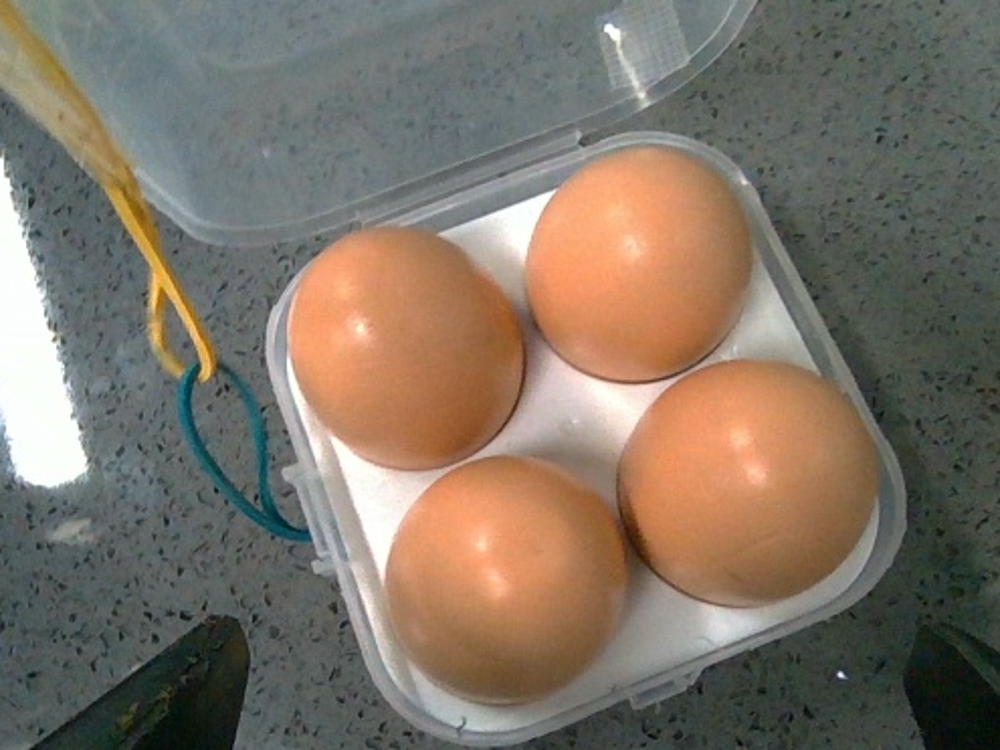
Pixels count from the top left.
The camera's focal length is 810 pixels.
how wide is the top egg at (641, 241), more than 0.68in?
yes
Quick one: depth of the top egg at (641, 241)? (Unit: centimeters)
About 13.0cm from the camera.
